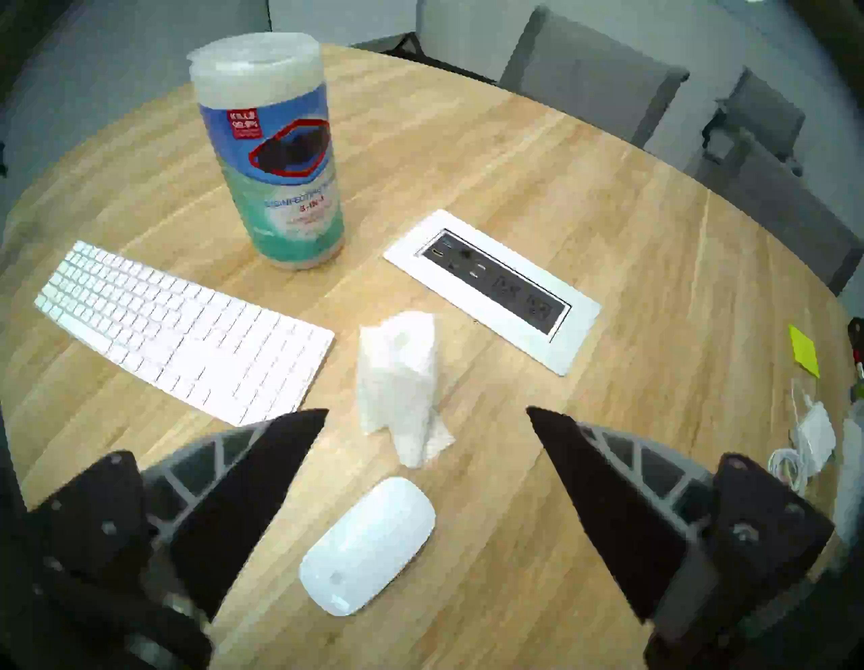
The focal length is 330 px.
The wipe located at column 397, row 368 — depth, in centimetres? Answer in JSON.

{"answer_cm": 24.9}

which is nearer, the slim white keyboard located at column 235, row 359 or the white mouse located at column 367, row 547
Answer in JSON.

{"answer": "white mouse"}

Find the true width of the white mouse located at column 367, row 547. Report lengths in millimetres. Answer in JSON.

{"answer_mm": 58}

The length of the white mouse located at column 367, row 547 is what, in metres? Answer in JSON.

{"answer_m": 0.112}

